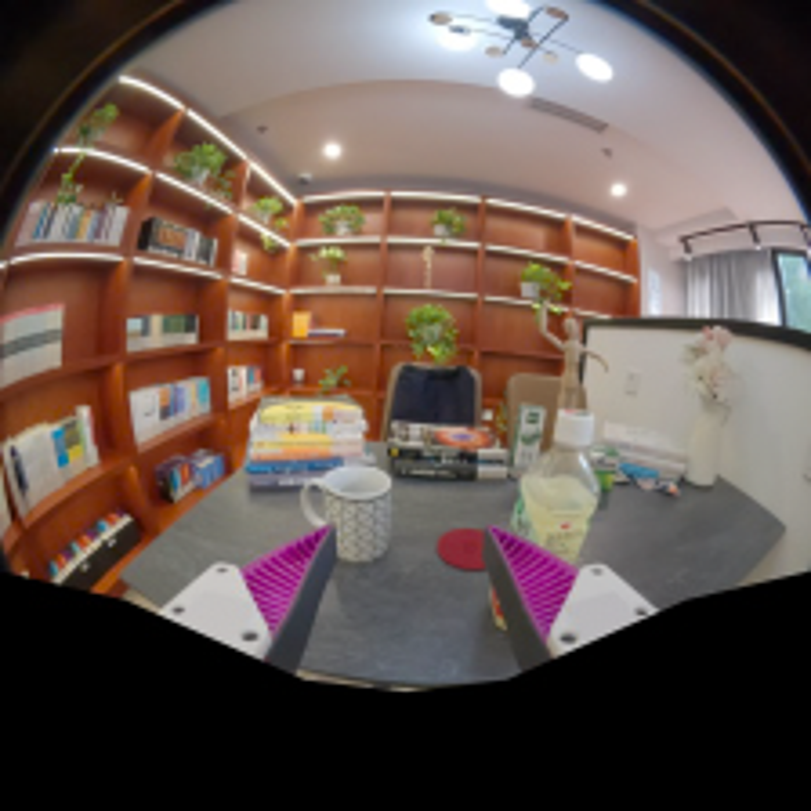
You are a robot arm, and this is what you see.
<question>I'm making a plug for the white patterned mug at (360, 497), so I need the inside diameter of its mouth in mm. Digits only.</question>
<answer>74</answer>
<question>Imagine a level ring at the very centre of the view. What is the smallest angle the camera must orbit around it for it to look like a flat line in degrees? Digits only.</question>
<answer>13</answer>
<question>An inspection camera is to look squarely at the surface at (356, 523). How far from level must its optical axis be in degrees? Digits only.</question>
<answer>1</answer>
